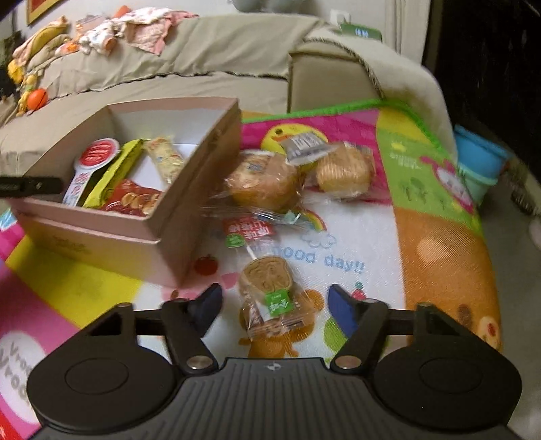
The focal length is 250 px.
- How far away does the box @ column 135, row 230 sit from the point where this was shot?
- That's 12.7 centimeters.
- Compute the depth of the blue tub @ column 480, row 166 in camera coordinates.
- 77.0 centimeters from the camera.
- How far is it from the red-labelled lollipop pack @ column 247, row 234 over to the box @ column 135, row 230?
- 9.2 centimeters
